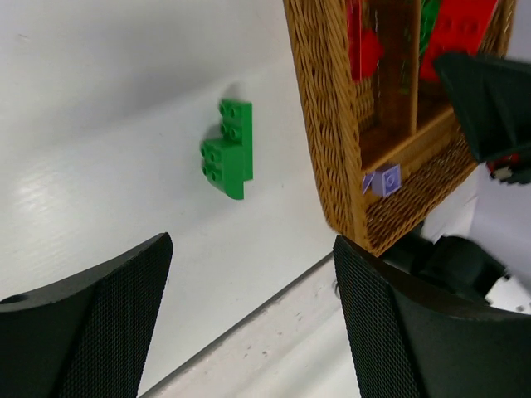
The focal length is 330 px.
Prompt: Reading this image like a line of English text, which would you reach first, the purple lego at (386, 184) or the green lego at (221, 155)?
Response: the green lego

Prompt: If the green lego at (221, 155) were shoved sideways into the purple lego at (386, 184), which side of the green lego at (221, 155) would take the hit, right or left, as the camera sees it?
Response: right

